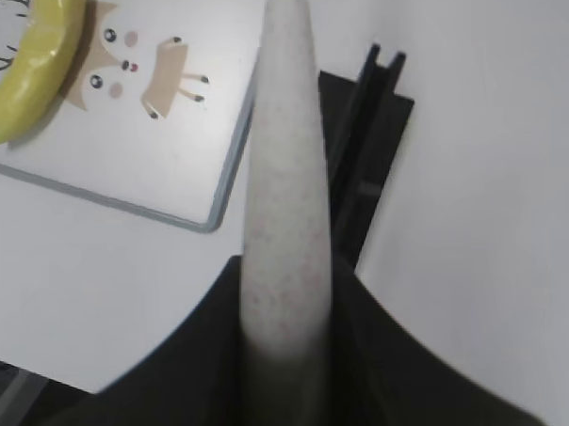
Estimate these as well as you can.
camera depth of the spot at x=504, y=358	37.0cm
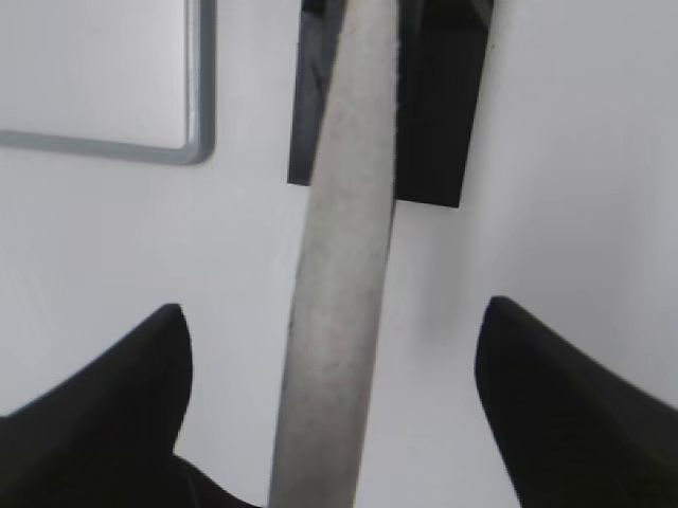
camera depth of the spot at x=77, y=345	28.2cm
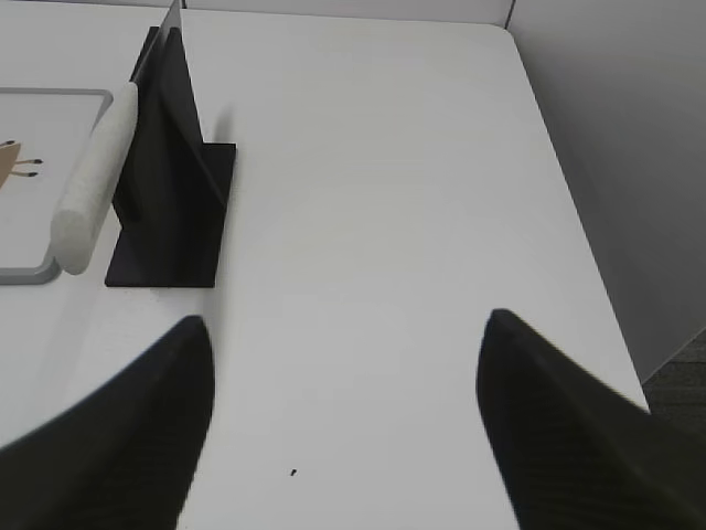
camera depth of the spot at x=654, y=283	64.4cm
